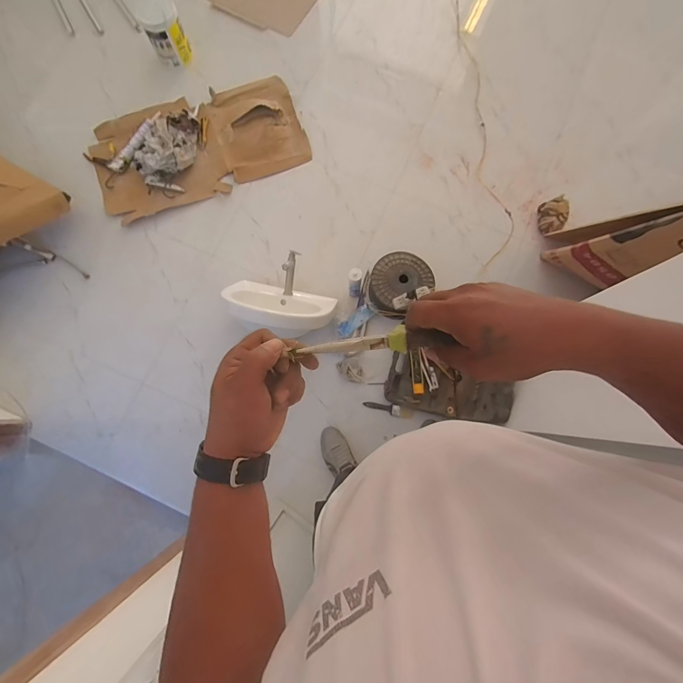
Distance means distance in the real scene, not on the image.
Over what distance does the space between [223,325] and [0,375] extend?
3.187 ft

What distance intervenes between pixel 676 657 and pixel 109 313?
183.8cm

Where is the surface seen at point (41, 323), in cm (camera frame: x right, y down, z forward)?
(-133.3, -7.9, 153.3)

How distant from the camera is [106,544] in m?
1.459

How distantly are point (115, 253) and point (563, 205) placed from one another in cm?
204.7

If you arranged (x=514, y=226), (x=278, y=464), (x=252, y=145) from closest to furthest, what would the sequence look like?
1. (x=278, y=464)
2. (x=514, y=226)
3. (x=252, y=145)

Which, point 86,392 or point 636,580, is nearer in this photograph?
point 636,580

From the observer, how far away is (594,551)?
20.0cm

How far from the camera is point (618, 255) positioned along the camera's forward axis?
1048 mm

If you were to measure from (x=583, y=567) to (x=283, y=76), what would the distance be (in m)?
2.426

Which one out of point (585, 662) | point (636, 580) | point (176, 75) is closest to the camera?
point (585, 662)

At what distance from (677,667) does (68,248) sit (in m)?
2.122

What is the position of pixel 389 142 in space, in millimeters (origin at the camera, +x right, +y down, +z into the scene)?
(247, -1030, 1784)

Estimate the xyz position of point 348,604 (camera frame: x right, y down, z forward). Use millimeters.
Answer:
(5, 172, 226)

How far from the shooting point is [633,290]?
45.8 centimetres

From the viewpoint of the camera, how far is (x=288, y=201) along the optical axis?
65.48 inches

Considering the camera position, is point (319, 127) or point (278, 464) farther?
point (319, 127)

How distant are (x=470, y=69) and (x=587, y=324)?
2.211 meters

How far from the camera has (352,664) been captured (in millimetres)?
191

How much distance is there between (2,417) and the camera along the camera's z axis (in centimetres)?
137.6

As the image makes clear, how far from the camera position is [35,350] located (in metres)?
1.505

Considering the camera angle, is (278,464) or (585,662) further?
(278,464)

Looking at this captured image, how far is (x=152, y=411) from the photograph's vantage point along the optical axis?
1448 mm
